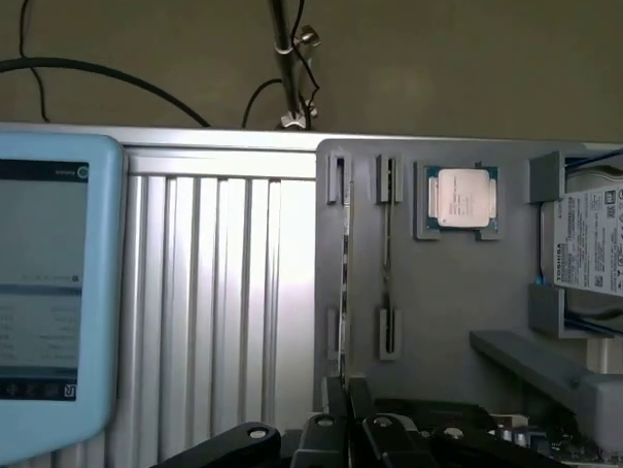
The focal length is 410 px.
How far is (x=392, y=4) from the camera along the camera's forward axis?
119.5 centimetres

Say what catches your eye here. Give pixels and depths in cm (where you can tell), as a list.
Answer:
- hard drive (604,241): 23.1 cm
- grey parts tray (448,316): 30.2 cm
- blue-framed screen (41,290): 27.8 cm
- ram (345,257)
- loose CPU (460,198): 29.0 cm

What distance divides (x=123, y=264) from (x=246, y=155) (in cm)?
12.6

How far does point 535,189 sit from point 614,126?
1.194 m

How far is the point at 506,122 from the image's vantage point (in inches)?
46.68

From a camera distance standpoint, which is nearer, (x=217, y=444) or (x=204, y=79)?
(x=217, y=444)

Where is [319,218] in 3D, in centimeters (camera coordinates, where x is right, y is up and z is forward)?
(0.6, 1.2, 30.1)

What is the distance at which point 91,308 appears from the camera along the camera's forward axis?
27.4 cm

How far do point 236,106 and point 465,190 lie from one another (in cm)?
100.3

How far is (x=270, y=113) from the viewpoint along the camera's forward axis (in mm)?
1170

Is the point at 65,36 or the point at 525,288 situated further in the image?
the point at 65,36

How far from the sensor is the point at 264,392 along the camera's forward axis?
1.021 ft

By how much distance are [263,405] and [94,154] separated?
221 mm

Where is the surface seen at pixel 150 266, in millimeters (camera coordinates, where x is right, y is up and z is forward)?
(-123, -25, 309)

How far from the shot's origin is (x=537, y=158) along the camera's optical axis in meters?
0.292

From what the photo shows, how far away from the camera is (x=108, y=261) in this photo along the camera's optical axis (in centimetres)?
27.9

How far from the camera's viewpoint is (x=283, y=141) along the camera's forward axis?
31.3 centimetres
